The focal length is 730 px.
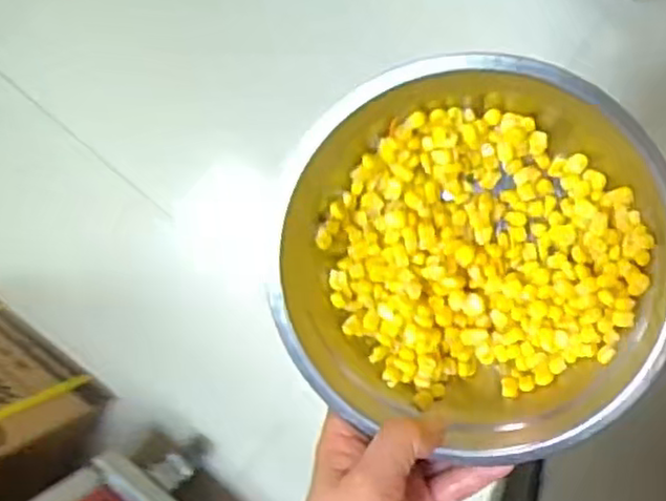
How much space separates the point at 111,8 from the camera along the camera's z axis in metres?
1.380

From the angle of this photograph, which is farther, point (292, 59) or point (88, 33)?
point (292, 59)

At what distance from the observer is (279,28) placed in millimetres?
1535

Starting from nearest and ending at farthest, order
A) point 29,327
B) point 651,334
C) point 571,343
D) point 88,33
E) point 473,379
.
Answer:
1. point 651,334
2. point 571,343
3. point 473,379
4. point 88,33
5. point 29,327

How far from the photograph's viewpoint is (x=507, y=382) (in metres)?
0.365

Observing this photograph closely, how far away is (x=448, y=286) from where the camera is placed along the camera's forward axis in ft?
1.175

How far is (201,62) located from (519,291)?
120.9 centimetres

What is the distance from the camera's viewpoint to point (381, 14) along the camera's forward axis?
164.2 cm

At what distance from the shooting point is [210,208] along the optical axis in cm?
157.1

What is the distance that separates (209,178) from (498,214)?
1245 mm

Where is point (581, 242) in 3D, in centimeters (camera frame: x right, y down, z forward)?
(12.2, -0.4, 34.1)

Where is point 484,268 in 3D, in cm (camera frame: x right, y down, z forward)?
(7.6, 0.9, 35.3)

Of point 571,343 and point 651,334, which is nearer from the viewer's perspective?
point 651,334

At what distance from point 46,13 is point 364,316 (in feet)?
4.119

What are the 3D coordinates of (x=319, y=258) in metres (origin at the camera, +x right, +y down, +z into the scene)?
(-0.004, 0.004, 0.362)

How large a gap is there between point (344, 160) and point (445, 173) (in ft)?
0.160

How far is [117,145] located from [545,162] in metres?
1.192

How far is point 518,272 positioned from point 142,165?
3.960 feet

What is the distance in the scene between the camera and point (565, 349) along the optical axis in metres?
0.348

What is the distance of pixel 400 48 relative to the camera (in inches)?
65.95

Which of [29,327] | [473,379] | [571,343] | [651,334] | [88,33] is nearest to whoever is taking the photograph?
[651,334]

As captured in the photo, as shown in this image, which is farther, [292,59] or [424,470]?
[292,59]

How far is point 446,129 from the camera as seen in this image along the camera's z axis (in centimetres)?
33.8
